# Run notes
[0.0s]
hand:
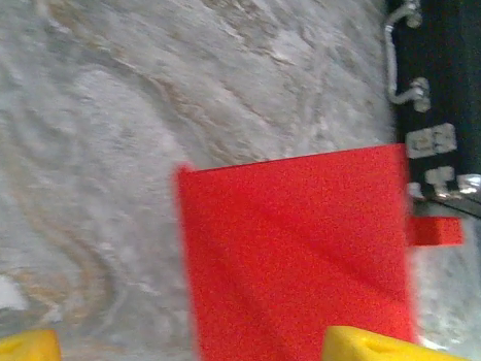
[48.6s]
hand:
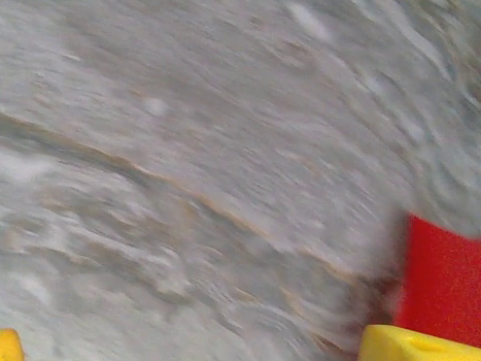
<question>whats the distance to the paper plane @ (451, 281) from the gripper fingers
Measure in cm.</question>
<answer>19.9</answer>
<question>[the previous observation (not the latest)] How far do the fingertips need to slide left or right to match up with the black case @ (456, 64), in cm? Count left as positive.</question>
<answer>-25.7</answer>
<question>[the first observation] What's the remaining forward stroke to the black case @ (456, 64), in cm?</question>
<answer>33.5</answer>
